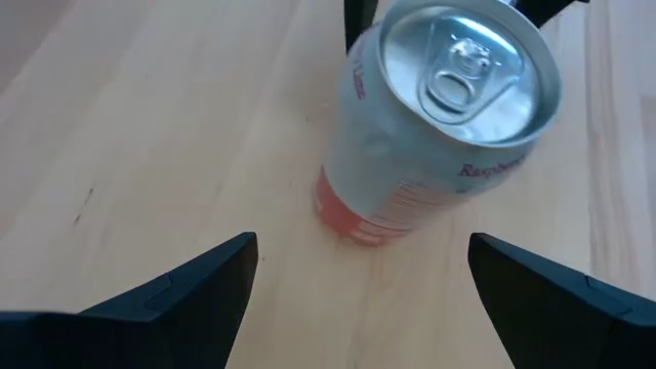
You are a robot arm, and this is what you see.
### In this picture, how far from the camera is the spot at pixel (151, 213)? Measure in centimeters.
The range from the camera to the spot at pixel (151, 213) is 18.5 cm.

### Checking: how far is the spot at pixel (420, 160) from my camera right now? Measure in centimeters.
The spot at pixel (420, 160) has a depth from the camera of 9.9 cm.

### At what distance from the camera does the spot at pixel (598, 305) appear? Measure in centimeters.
The spot at pixel (598, 305) appears at a camera distance of 6.0 cm.

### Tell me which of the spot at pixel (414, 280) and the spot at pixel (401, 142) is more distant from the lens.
Between the spot at pixel (414, 280) and the spot at pixel (401, 142), the object deeper in the scene is the spot at pixel (414, 280).

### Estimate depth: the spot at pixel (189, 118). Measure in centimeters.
The spot at pixel (189, 118) appears at a camera distance of 20.6 cm.

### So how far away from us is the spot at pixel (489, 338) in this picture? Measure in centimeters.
The range from the camera to the spot at pixel (489, 338) is 18.8 cm.

